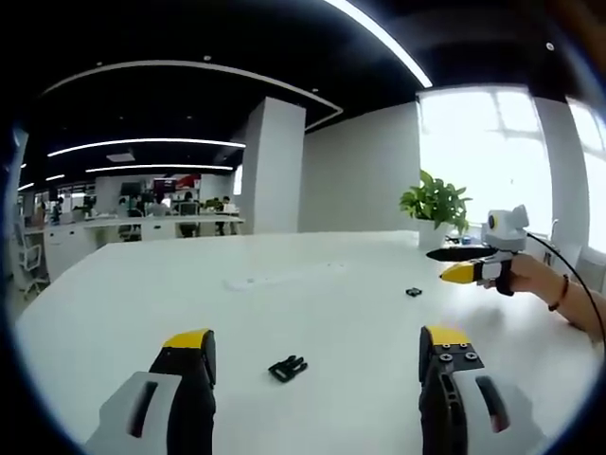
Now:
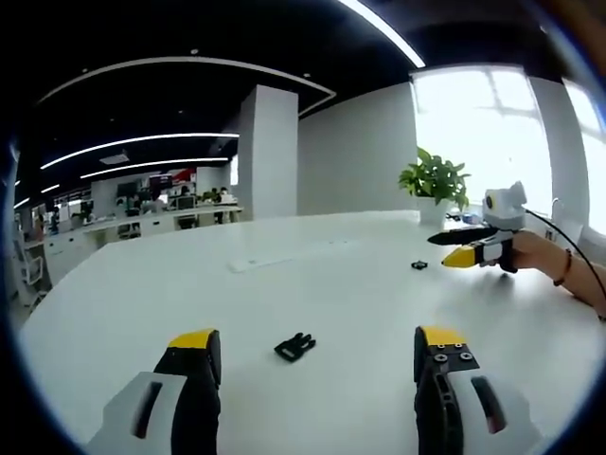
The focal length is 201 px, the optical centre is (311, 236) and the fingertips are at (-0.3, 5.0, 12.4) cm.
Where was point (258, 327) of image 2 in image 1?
[254, 347]
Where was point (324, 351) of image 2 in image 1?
[315, 373]
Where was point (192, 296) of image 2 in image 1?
[190, 309]
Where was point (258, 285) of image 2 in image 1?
[255, 305]
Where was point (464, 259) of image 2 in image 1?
[462, 274]
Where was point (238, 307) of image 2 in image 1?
[234, 325]
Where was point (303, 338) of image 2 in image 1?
[296, 361]
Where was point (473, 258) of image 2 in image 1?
[472, 274]
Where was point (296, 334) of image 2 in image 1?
[290, 356]
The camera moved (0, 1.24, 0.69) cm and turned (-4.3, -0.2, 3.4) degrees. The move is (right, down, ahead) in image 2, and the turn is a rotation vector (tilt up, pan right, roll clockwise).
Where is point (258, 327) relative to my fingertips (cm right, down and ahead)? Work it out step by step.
Same point in image 1: (254, 347)
Lens distortion: too large to triangulate
Depth ~ 16.0 cm
Right of the camera ~ -4.6 cm
Down from the camera ~ 8.0 cm
From the fingertips = (right, down, depth) - fingertips = (-4.6, 8.0, 16.0) - (-0.3, 5.0, 12.4) = (-4.3, 3.0, 3.6) cm
Between the fingers? no
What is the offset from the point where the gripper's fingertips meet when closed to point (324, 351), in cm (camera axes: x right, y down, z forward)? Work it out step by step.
Same point in image 1: (315, 373)
Lens distortion: too large to triangulate
Depth ~ 13.3 cm
Right of the camera ~ 1.0 cm
Down from the camera ~ 8.5 cm
From the fingertips = (right, down, depth) - fingertips = (1.0, 8.5, 13.3) - (-0.3, 5.0, 12.4) = (1.3, 3.5, 0.9) cm
Between the fingers? no
